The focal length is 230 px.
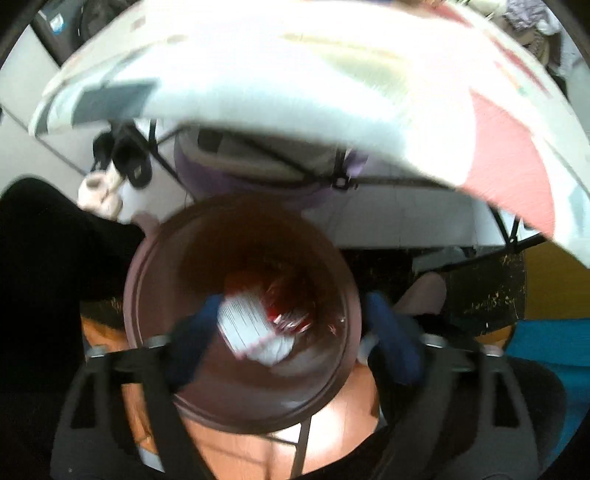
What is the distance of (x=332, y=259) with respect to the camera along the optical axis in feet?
0.724

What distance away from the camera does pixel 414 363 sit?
67 mm

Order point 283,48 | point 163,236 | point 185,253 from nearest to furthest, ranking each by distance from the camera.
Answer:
point 283,48 → point 163,236 → point 185,253

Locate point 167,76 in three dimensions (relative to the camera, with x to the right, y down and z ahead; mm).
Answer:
(-70, -88, 86)

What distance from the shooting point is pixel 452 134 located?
0.241ft

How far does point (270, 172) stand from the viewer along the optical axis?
375 millimetres

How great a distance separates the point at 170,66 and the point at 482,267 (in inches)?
32.44

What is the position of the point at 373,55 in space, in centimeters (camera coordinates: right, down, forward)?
(3.8, -8.9, 8.1)

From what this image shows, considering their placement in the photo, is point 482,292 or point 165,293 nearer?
point 165,293

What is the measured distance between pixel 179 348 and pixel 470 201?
2.782 feet

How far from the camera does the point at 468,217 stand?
1.924ft

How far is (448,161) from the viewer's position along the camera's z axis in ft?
0.245

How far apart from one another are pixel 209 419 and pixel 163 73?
298 mm

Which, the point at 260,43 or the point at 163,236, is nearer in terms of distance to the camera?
the point at 260,43

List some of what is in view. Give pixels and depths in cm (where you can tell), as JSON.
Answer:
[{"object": "crushed red can", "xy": [285, 307]}, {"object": "round dark-brown bin", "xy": [197, 264], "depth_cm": 29.7}, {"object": "white printed wrapper", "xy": [245, 327]}]

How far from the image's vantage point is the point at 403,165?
81 millimetres

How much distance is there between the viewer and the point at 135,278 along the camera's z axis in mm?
206

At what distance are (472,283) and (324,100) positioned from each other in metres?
0.713
